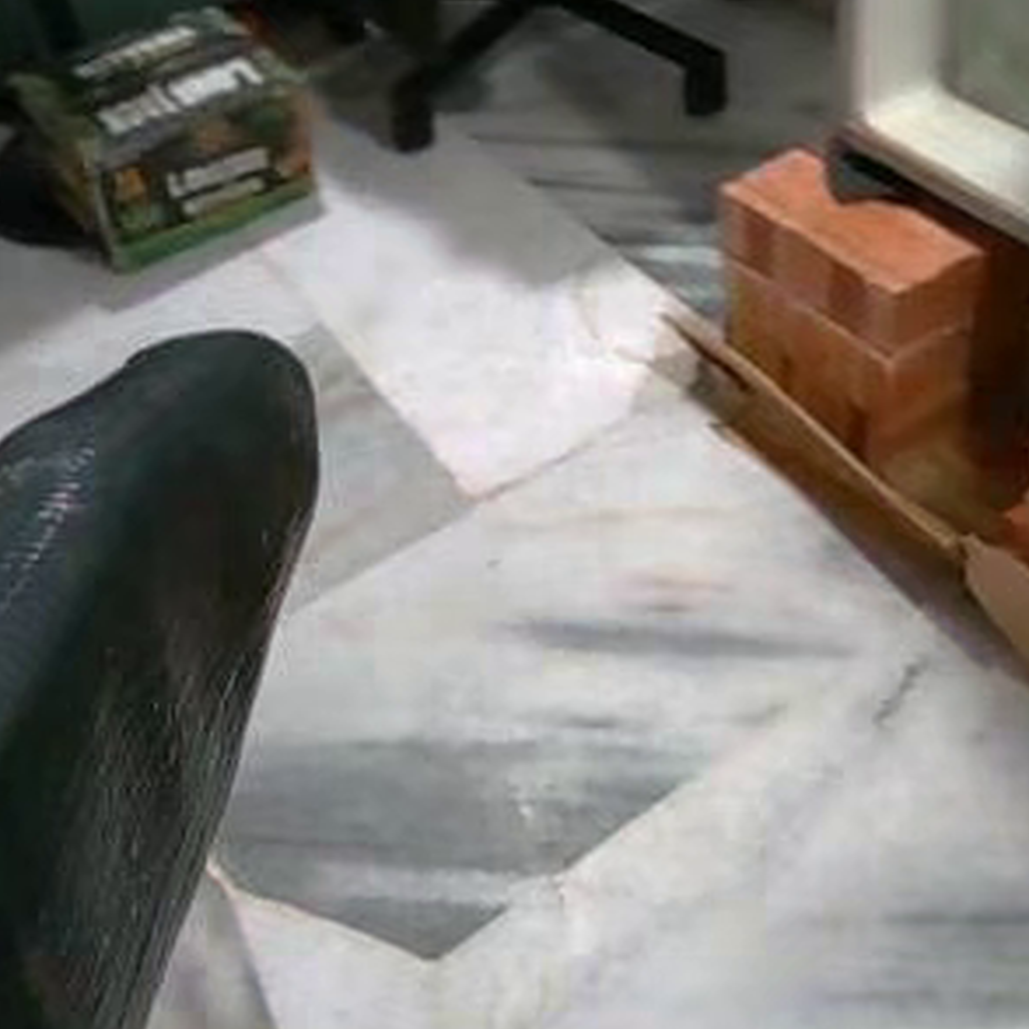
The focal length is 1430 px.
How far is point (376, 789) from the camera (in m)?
0.930
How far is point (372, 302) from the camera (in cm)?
131.6
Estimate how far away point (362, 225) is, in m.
1.410
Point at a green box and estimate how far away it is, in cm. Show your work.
Pixel: (169, 131)
Edge pixels: (57, 181), (302, 77)
Apparent size = √((302 - 57)² + (181 - 77)²) = 266 px
True size ≈ 24.7 cm
Distance from the camera = focal length · true size / apparent size = 1430 · 24.7 / 266 = 132.8 cm
